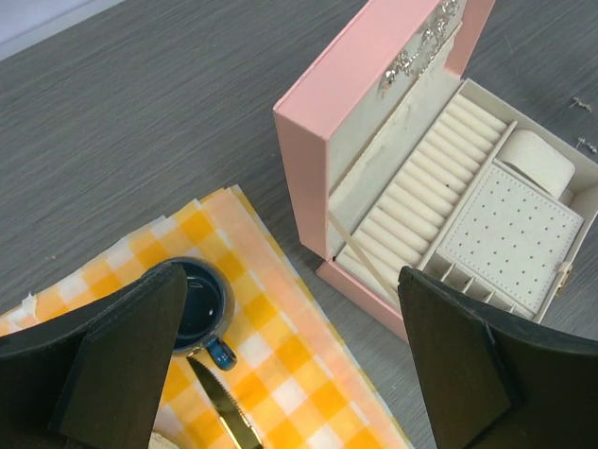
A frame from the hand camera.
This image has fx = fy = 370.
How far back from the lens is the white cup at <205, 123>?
not visible

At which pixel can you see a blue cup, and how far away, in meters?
<199, 305>, 0.349 m

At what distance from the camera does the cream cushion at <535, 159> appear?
0.342 m

